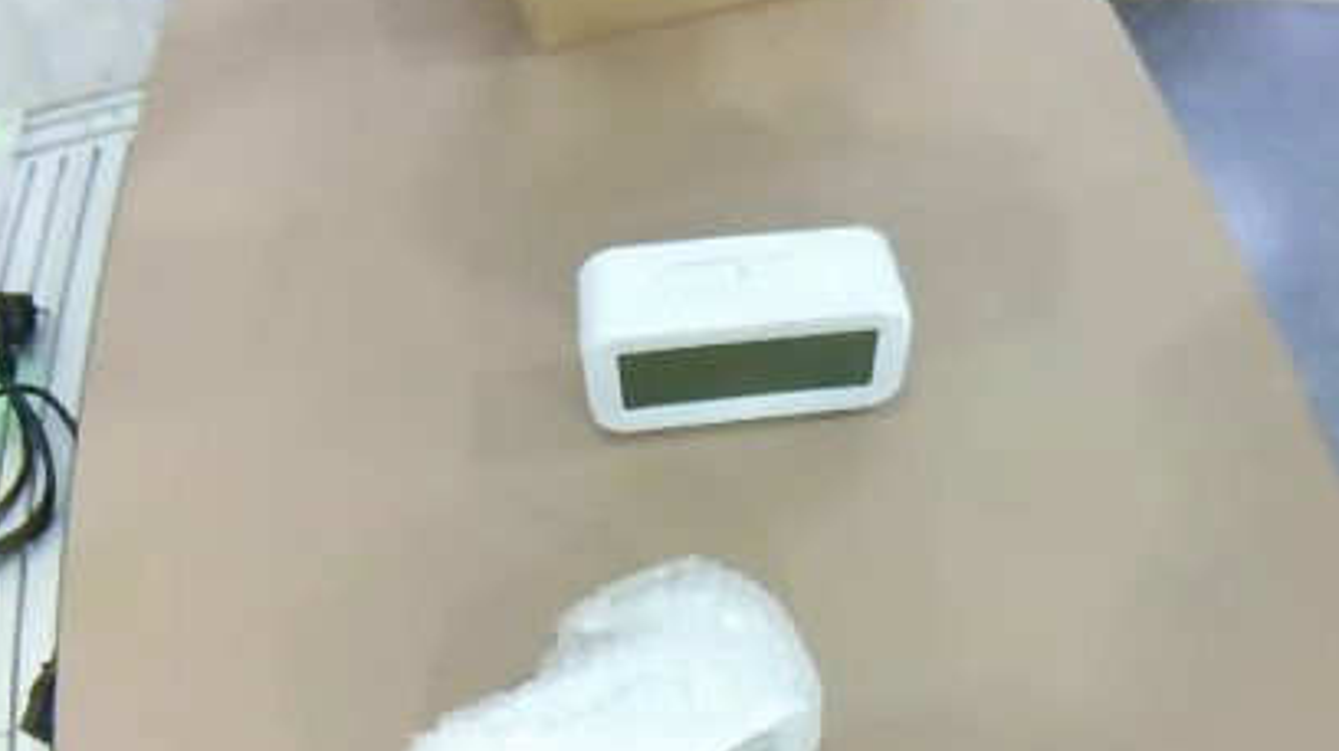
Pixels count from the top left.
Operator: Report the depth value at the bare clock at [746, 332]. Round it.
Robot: Roughly 47 centimetres
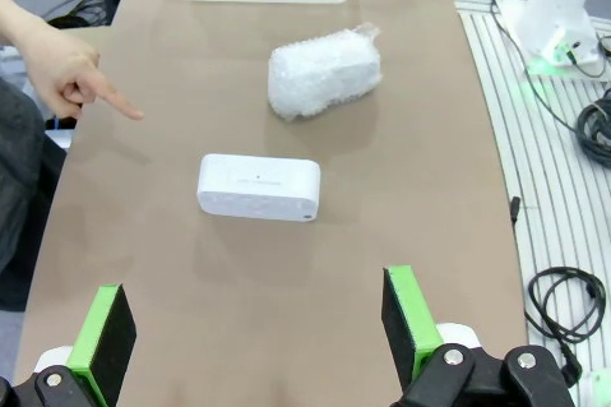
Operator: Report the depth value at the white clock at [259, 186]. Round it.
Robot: Roughly 50 centimetres
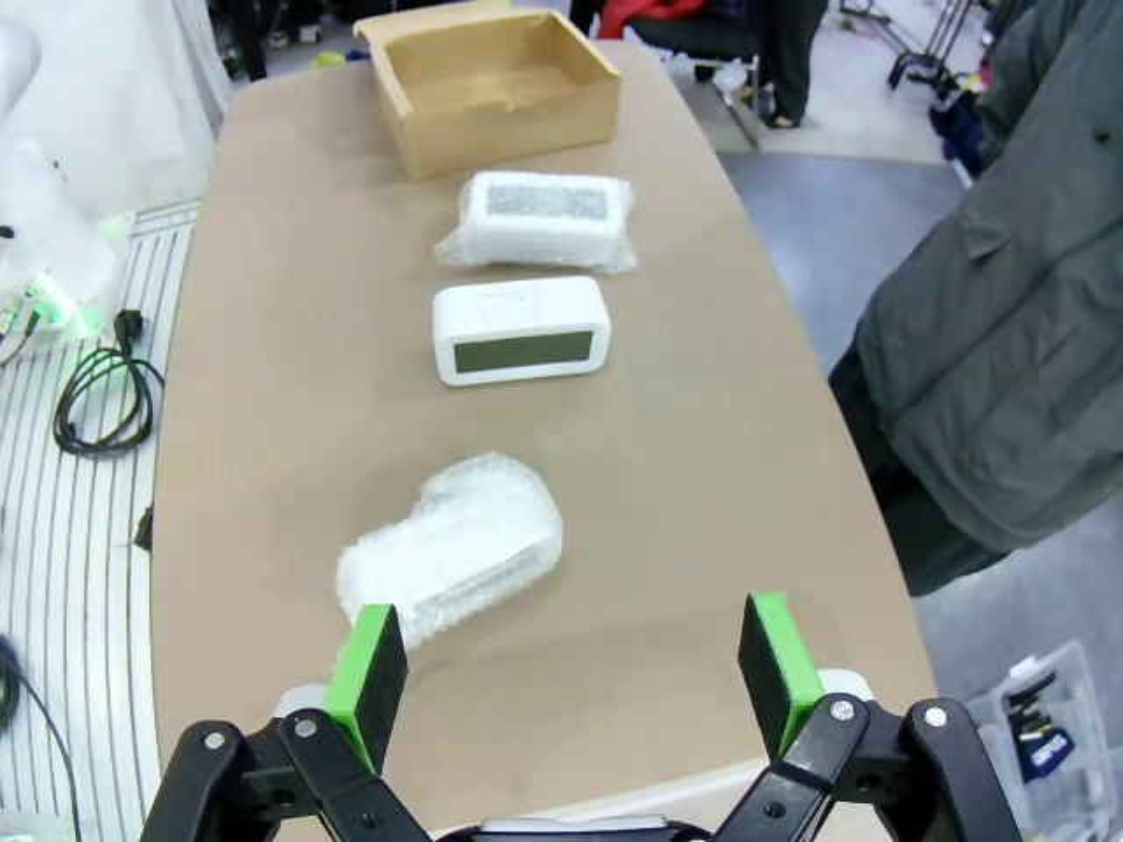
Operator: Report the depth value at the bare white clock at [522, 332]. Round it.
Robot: Roughly 47 centimetres
